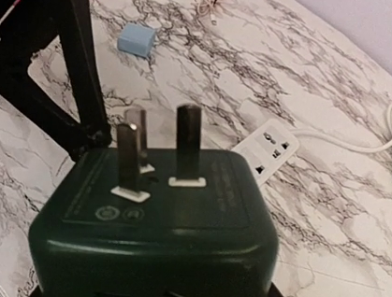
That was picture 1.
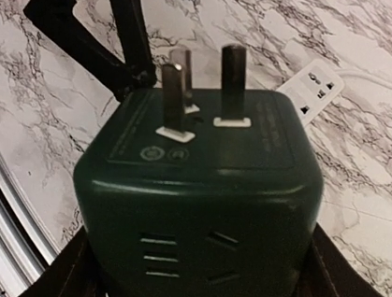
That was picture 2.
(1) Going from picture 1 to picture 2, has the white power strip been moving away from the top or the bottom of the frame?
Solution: The bottom
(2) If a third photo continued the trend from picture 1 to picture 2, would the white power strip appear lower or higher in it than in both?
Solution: Higher
